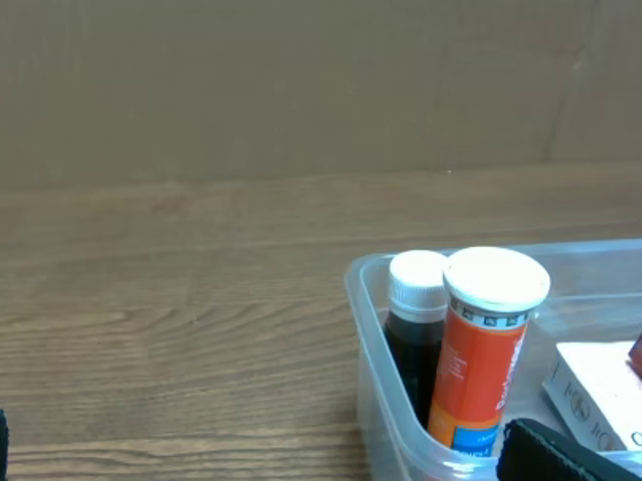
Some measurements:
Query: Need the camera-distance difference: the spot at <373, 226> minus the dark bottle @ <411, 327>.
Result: 28.1 cm.
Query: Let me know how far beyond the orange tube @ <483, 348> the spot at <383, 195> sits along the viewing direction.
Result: 38.8 cm.
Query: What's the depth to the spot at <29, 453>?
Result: 26.7 cm.
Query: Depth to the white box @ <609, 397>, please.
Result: 27.3 cm.
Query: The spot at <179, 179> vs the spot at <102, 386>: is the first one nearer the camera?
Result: No.
